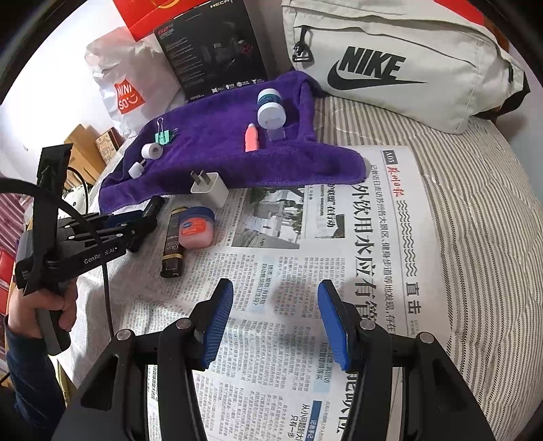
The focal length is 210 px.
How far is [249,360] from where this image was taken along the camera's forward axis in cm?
12.5

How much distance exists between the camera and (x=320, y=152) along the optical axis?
167mm

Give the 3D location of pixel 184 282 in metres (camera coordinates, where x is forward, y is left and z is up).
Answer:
(0.172, 0.082, -0.046)

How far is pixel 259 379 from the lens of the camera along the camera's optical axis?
11.7 cm

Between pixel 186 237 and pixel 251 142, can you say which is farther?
pixel 251 142

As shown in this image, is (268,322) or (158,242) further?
(158,242)

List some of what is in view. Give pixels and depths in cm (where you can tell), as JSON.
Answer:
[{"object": "striped bed cover", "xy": [475, 210]}, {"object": "grey Nike bag", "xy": [400, 64]}, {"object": "newspaper", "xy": [339, 257], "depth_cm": 15.2}]

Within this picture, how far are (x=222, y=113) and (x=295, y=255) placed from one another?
297mm

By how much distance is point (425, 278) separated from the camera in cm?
12.3

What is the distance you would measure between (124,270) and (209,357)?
0.20m

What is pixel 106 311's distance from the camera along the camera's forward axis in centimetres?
15.9

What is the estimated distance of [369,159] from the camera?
0.19m

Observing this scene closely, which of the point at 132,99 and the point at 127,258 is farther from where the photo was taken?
the point at 132,99

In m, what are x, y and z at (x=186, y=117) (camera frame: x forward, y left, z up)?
(0.336, 0.173, 0.221)

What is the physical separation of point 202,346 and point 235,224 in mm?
136

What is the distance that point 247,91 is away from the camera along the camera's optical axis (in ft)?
0.97

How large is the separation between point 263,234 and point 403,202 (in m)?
0.13

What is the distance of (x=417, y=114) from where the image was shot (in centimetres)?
20.4
